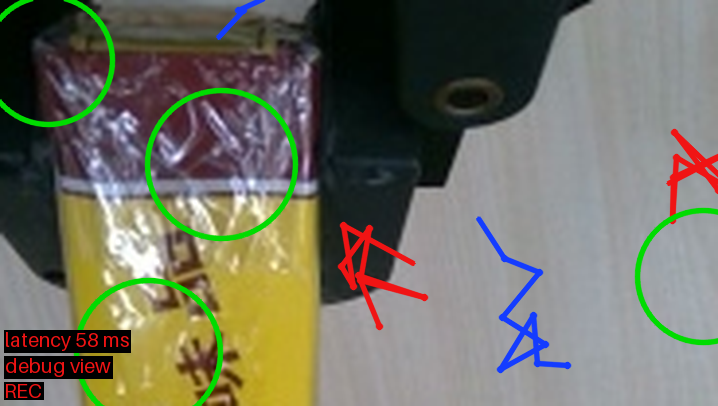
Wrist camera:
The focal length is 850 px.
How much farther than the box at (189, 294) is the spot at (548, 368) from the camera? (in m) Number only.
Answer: 0.204
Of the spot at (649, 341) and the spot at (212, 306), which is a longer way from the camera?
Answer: spot at (649, 341)
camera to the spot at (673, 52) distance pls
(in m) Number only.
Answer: 0.263
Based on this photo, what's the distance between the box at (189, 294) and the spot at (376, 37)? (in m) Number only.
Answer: 0.029
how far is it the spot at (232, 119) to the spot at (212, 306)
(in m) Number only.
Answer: 0.017
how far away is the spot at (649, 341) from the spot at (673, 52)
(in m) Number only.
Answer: 0.091
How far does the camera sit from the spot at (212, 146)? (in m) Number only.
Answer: 0.073
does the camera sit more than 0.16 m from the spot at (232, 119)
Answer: nope
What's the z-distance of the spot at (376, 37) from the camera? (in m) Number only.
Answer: 0.081
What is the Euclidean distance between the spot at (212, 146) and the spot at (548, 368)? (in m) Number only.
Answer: 0.229
